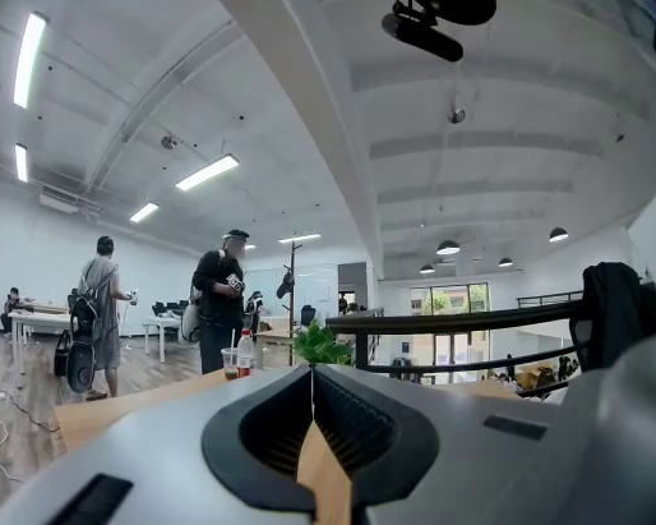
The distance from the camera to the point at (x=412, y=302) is 670.9 centimetres.
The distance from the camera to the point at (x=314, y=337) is 60.9 centimetres.
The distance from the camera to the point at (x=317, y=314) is 561.8 centimetres.
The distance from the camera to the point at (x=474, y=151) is 280.6 centimetres.
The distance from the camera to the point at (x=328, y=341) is 59.7 centimetres.
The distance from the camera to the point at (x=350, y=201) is 192.9 centimetres.
